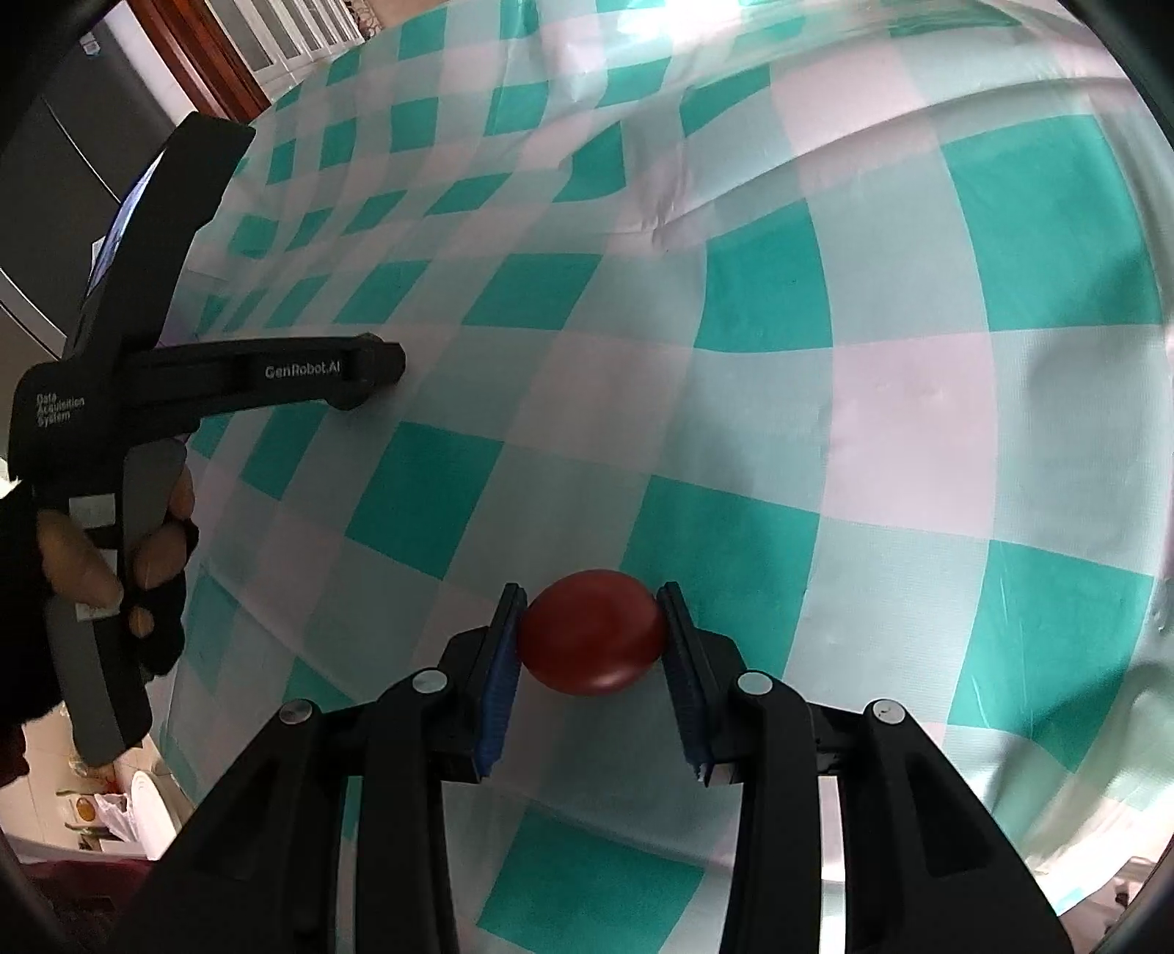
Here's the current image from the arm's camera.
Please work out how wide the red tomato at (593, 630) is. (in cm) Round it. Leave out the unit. 3
